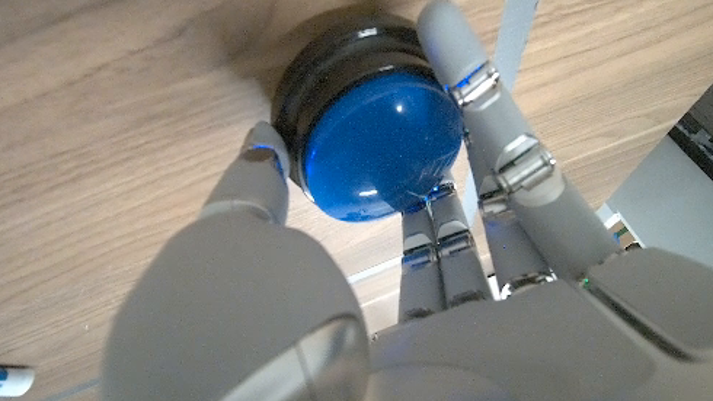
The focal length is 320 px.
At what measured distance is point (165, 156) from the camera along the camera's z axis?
0.536 feet

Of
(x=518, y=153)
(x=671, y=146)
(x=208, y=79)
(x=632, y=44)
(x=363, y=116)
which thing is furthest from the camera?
(x=671, y=146)

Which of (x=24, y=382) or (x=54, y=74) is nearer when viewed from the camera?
(x=54, y=74)

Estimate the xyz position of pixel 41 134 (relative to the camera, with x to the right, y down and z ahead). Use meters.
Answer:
(-0.123, -0.023, 0.140)

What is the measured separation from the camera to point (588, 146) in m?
0.277

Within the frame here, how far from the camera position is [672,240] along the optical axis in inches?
48.46

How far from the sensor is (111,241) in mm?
198

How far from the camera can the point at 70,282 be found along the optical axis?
0.214m

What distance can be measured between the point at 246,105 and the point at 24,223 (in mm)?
122

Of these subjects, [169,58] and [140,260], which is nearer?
[169,58]

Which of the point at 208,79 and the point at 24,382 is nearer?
the point at 208,79

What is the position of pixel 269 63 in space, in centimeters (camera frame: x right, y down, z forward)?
(-3.6, -5.3, 14.3)

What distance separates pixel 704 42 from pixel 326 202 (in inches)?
11.36

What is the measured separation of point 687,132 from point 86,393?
212.7 cm

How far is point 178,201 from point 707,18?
1.122 feet

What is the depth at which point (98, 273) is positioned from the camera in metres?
0.215

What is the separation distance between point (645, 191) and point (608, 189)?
1377mm

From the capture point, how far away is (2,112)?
13.0 centimetres

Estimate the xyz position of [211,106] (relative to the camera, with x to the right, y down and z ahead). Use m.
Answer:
(-0.063, -0.038, 0.151)

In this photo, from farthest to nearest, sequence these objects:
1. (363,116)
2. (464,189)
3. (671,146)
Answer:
(671,146) → (464,189) → (363,116)

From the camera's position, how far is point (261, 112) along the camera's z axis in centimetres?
16.0

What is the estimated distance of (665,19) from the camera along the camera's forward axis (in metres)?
0.185

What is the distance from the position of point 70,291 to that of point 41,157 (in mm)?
114
